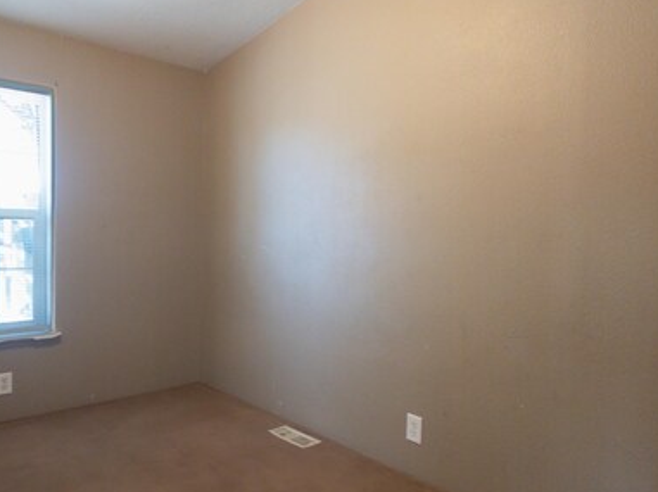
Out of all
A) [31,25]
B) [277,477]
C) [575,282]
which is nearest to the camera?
[575,282]

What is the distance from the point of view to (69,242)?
8.96ft

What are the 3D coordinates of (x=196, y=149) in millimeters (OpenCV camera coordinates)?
(-978, -699, 3383)

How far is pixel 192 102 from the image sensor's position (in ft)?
11.0

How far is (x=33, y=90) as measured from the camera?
8.48 feet

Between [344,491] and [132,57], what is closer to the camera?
[344,491]

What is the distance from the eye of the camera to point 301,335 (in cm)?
276

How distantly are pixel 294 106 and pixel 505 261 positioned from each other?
148 centimetres

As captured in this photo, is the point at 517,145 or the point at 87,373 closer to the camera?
the point at 517,145

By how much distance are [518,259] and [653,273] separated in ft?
1.35

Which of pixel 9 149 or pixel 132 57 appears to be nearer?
pixel 9 149

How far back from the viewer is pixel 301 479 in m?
2.15

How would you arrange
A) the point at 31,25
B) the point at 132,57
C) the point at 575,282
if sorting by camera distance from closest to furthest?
the point at 575,282
the point at 31,25
the point at 132,57

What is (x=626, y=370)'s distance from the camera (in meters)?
1.69

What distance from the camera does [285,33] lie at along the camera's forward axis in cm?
282

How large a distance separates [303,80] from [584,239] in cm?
167

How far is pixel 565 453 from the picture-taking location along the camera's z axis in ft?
5.93

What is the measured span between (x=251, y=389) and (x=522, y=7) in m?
2.48

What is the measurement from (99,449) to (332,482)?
118 cm

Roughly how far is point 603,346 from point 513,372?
33 cm

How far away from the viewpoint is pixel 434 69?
2160 mm

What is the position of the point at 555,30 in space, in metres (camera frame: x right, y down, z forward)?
(0.78, -0.76, 1.84)

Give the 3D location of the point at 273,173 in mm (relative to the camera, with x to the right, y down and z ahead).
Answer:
(-354, -440, 2908)
